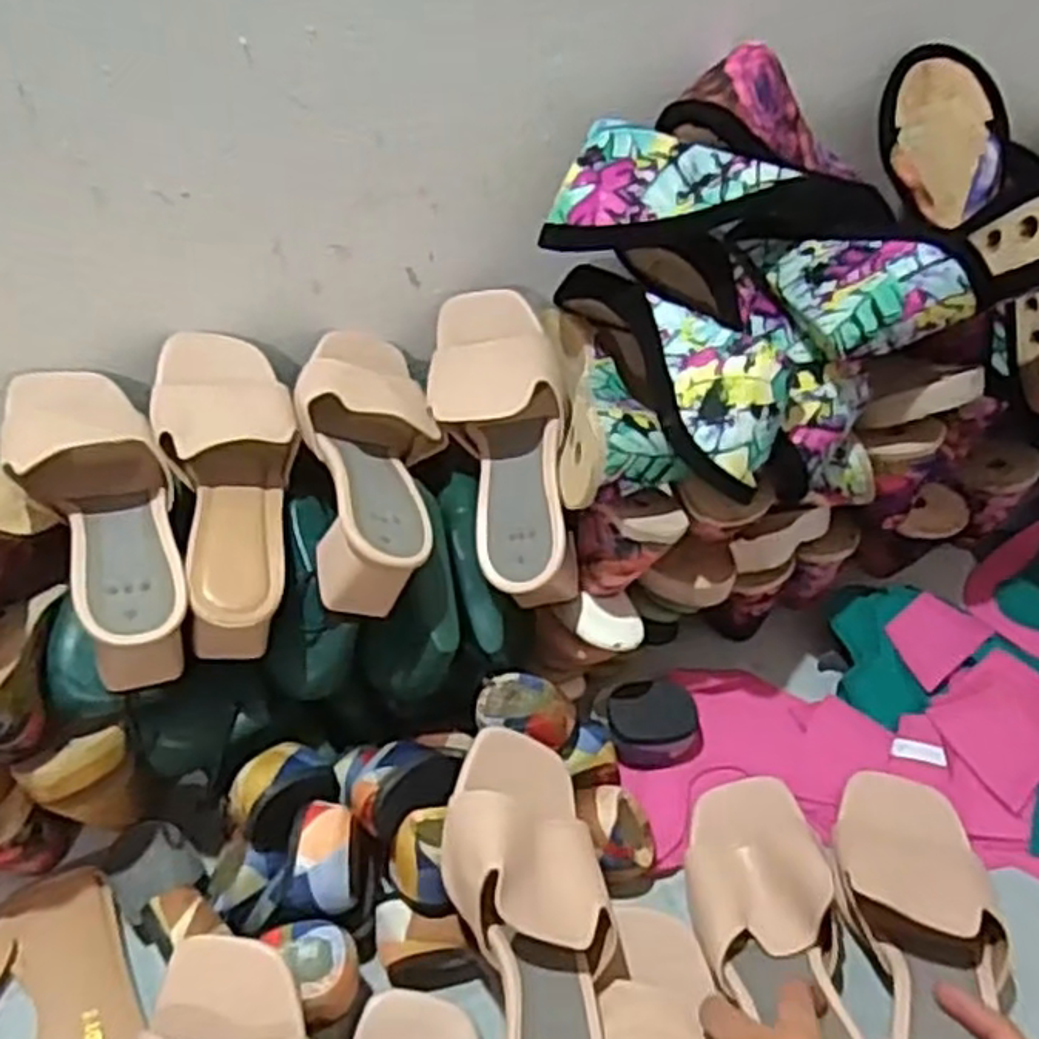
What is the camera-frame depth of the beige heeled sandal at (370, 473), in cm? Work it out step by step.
Edge pixels: (346, 331), (384, 618)
Physical span parallel to the image plane ≈ 19.2 cm
Span in the image = √((384 − 346)² + (618 − 331)²) = 290 px
Focal length ≈ 960 px
Depth = focal length × physical span ÷ span in the image = 960 × 19.2 ÷ 290 = 63.6 cm
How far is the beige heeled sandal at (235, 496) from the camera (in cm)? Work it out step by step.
Edge pixels: (196, 333), (258, 659)
Physical span parallel to the image plane ≈ 21.2 cm
Span in the image = √((258 − 196)² + (659 − 333)²) = 332 px
Depth = focal length × physical span ÷ span in the image = 960 × 21.2 ÷ 332 = 61.3 cm
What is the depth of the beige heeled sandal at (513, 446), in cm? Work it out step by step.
Edge pixels: (499, 288), (527, 608)
Physical span parallel to the image plane ≈ 22.0 cm
Span in the image = √((527 − 499)² + (608 − 288)²) = 321 px
Depth = focal length × physical span ÷ span in the image = 960 × 22.0 ÷ 321 = 65.8 cm
